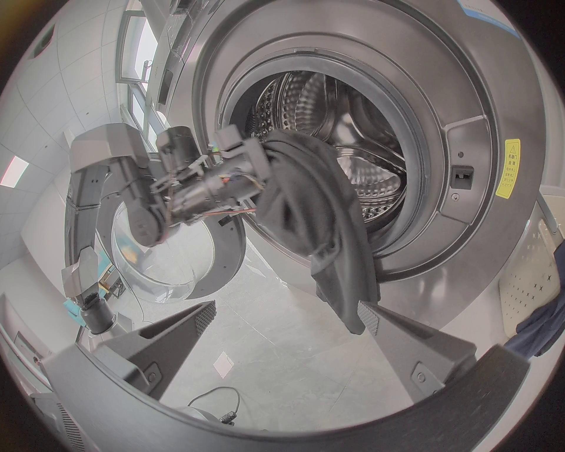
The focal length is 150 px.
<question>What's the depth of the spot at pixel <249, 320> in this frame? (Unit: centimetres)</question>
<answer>Looks like 58.5 centimetres.</answer>
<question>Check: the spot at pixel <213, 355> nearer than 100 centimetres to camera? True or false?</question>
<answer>True</answer>
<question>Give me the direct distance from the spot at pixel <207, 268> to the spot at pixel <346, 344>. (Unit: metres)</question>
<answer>They're about 0.475 metres apart.</answer>
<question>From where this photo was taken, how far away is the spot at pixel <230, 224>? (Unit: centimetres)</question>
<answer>35.7 centimetres or so.</answer>
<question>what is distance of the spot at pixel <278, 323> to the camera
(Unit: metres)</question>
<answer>That's 0.527 metres.</answer>
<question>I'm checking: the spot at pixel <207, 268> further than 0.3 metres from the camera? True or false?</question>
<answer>True</answer>
